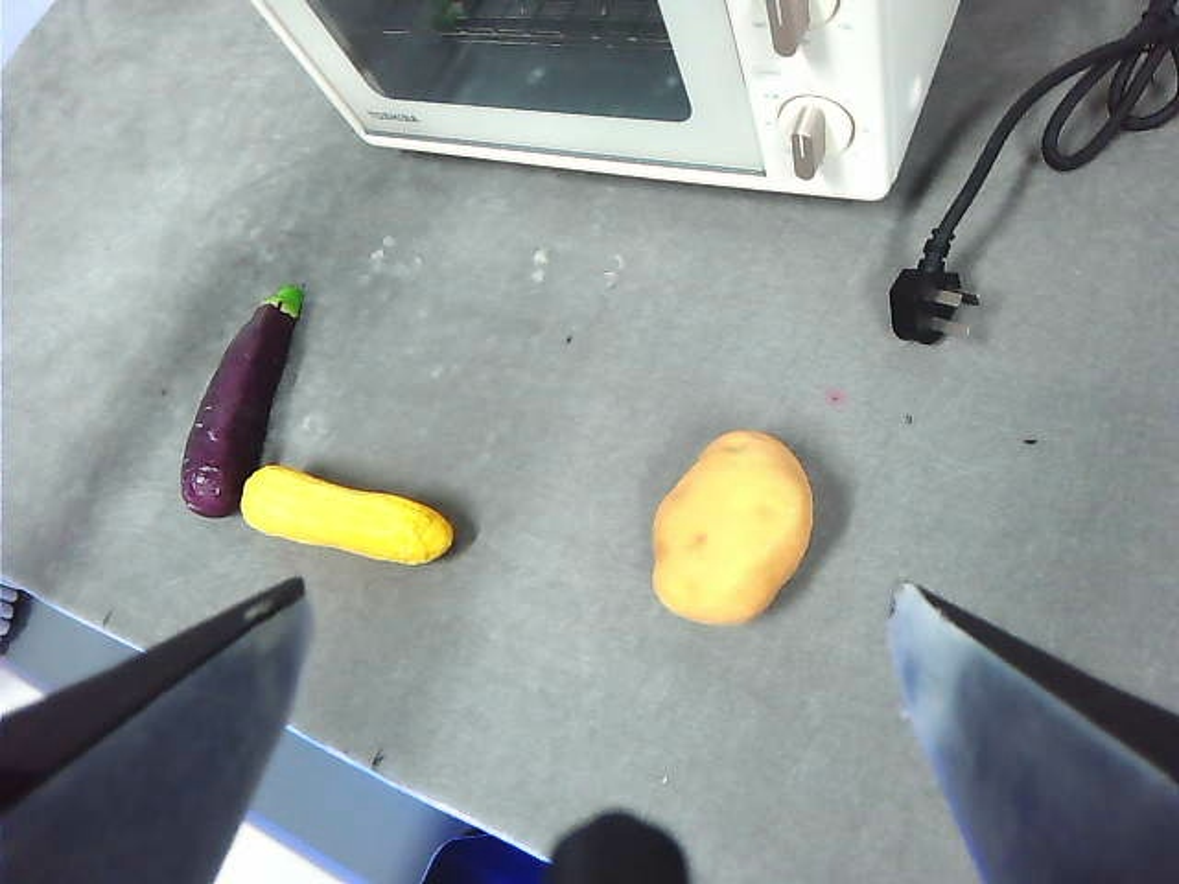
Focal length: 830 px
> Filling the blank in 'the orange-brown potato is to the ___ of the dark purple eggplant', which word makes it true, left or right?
right
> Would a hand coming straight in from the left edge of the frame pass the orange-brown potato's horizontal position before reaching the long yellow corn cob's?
no
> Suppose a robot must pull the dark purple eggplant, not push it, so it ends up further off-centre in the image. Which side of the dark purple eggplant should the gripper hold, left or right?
left
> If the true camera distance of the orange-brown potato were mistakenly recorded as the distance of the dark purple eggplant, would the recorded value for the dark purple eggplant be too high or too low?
too low
